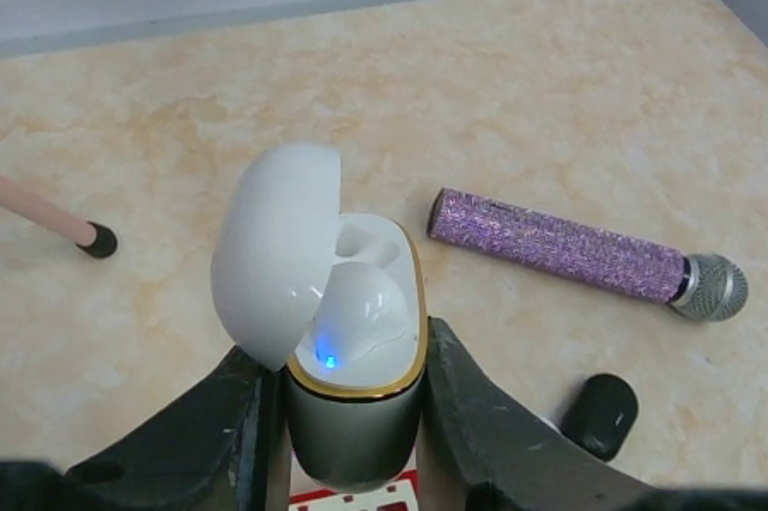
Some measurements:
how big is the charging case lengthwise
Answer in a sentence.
I make the charging case about 2.1 inches.
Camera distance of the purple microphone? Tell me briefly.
Looks like 20.6 inches.
